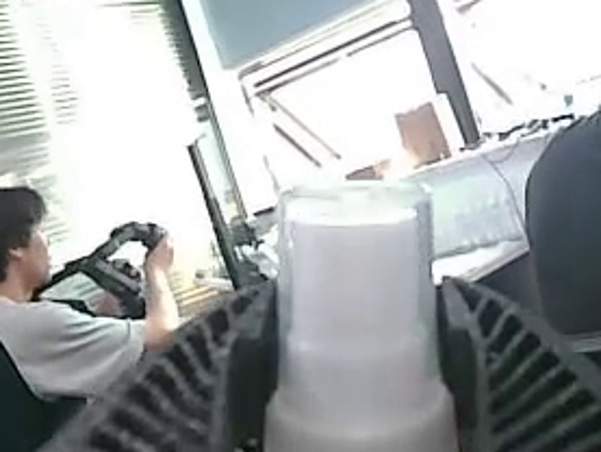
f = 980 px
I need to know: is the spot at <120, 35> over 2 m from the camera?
Yes.
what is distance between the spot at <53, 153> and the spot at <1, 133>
0.18 m.
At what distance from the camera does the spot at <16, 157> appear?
3.50 m.
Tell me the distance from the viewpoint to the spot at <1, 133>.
3.48 m.
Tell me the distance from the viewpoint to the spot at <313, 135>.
3.34 m.
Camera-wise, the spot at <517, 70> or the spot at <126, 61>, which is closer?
The spot at <517, 70>.
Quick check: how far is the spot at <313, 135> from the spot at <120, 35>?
0.88 m.
